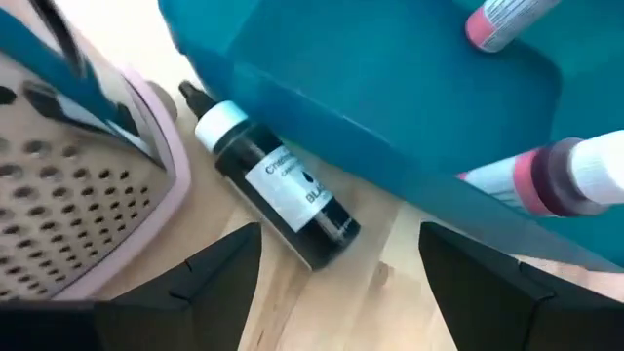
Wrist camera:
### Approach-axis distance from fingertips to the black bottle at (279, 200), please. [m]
Roughly 0.043 m

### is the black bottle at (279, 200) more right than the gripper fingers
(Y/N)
N

